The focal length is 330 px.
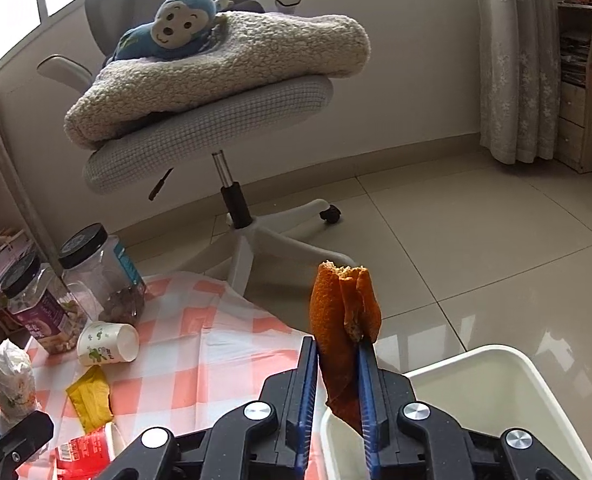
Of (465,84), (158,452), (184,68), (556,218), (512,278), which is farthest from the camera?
(465,84)

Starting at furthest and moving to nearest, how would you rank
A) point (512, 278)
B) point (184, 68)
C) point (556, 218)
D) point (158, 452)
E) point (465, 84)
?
point (465, 84) → point (556, 218) → point (512, 278) → point (184, 68) → point (158, 452)

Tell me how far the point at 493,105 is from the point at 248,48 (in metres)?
0.98

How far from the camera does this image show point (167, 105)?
0.47 meters

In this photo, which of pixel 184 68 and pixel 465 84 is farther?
pixel 465 84

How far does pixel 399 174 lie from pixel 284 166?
45.6cm

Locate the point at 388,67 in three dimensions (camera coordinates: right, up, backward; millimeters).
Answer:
(330, 667, -1118)

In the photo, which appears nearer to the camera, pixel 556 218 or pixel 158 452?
pixel 158 452

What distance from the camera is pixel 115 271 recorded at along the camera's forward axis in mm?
458

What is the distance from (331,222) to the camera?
1.07m

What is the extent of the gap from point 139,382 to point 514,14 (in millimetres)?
1365

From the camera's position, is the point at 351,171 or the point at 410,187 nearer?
the point at 410,187

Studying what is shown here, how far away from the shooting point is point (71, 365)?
439mm

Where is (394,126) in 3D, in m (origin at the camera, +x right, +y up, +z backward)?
(0.384, 0.462, -1.244)

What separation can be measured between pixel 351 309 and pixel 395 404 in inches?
1.35

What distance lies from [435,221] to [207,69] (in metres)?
0.77

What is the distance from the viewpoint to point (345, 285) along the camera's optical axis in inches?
3.97

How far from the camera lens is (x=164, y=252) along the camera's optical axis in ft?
4.08

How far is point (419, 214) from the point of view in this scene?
3.289 feet

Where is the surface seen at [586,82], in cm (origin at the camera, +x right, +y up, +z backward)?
(103.7, 62.9, -77.6)

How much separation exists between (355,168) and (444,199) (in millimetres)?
411

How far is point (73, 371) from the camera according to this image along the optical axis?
0.43 meters

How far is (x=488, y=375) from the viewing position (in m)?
0.29
